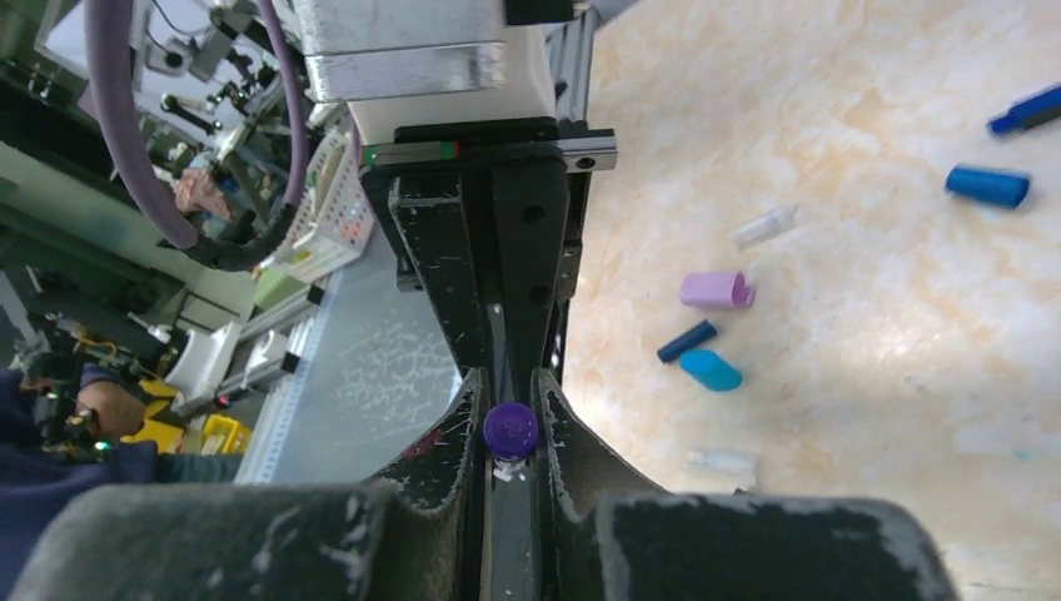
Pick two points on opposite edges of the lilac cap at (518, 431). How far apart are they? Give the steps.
True size: about 1.0 cm
Edges: (484, 431), (538, 431)
Apparent size = 538 - 484 = 54 px
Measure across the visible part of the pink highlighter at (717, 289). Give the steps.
True size: about 4.5 cm
Edges: (681, 289), (753, 289)
Apparent size = 753 - 681 = 72 px
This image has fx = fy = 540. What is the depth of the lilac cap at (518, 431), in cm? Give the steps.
Depth = focal length * true size / apparent size = 540 * 1.0 / 54 = 10.0 cm
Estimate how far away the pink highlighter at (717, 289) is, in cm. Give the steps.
Depth = focal length * true size / apparent size = 540 * 4.5 / 72 = 33.8 cm
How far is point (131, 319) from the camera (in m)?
1.00
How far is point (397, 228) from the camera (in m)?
0.18
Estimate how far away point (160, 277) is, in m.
4.49
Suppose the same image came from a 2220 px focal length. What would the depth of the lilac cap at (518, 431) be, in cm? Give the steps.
Depth = focal length * true size / apparent size = 2220 * 1.0 / 54 = 41.1 cm
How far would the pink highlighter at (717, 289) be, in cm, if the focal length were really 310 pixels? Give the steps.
Depth = focal length * true size / apparent size = 310 * 4.5 / 72 = 19.4 cm
